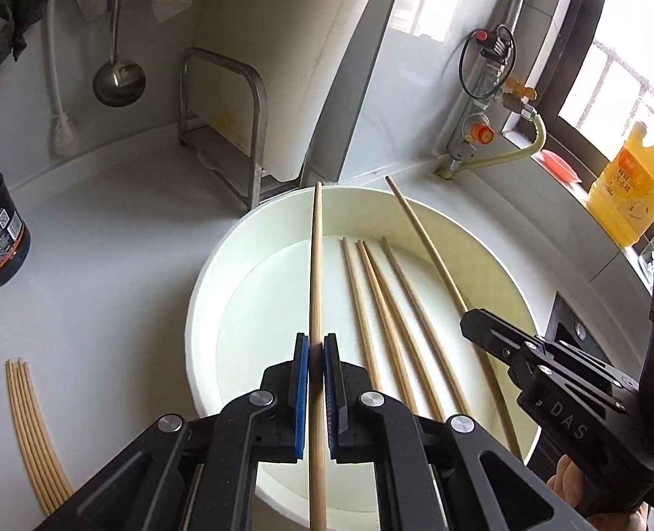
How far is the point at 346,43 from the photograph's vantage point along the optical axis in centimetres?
18.7

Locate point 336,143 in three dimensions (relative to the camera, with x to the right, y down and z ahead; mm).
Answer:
(11, -138, 312)

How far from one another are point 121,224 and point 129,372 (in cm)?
18.4

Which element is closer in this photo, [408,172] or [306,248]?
[306,248]

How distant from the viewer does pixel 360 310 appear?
0.252 m

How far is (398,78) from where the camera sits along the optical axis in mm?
272

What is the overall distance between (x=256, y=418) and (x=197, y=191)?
336 mm

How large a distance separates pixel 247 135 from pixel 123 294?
0.203 m

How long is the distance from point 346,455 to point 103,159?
0.466m

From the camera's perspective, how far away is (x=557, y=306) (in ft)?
1.248

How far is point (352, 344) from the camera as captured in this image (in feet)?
0.770

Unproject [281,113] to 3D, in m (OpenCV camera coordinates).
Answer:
(-0.039, -0.135, 0.231)

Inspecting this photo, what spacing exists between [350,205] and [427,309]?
0.424 ft

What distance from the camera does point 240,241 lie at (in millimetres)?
217

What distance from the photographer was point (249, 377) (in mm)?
197

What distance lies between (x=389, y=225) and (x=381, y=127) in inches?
4.93

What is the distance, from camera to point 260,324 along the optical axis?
22.6 centimetres

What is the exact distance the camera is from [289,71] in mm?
209

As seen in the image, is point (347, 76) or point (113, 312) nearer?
point (113, 312)

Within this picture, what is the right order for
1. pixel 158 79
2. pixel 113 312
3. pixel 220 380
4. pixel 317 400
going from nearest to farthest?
pixel 317 400 → pixel 220 380 → pixel 113 312 → pixel 158 79

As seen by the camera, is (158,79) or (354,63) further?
(158,79)

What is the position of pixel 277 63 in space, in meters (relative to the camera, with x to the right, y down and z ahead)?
(-0.042, -0.179, 0.212)

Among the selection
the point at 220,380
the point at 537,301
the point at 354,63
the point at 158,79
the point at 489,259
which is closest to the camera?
the point at 220,380
